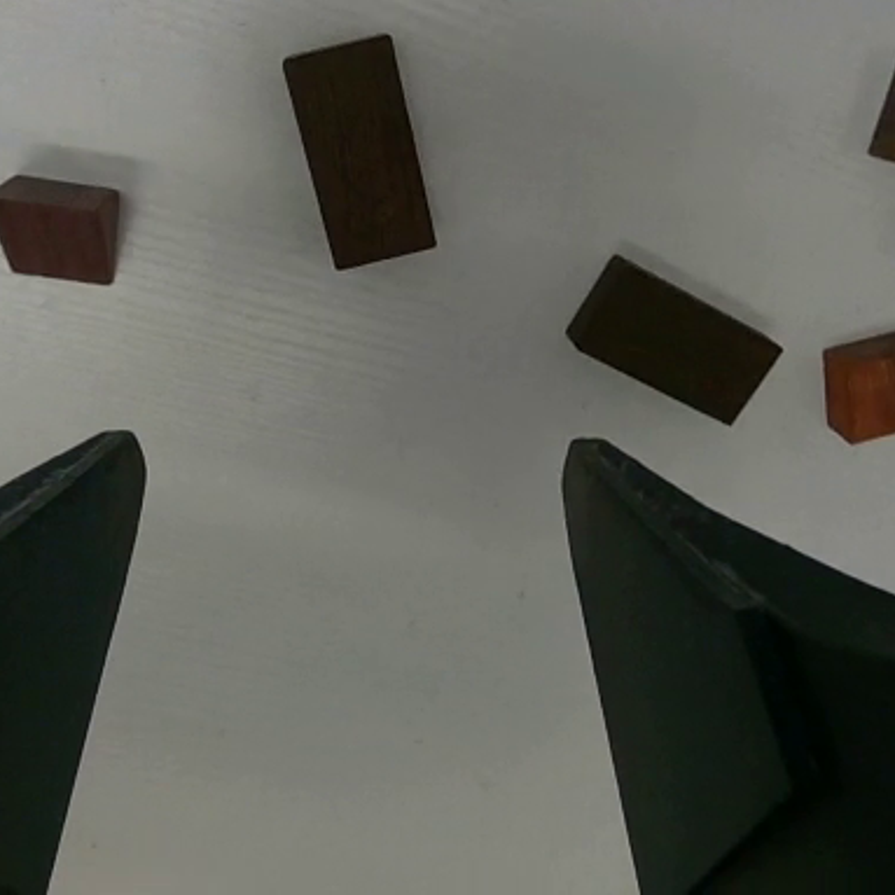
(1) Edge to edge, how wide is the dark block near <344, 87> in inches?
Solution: Roughly 1.1 inches.
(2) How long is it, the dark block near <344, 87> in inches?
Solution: Roughly 2.3 inches.
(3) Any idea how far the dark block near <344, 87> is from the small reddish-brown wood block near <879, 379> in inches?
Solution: Roughly 7.4 inches.
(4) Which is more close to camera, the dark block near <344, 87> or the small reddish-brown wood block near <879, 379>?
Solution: The dark block.
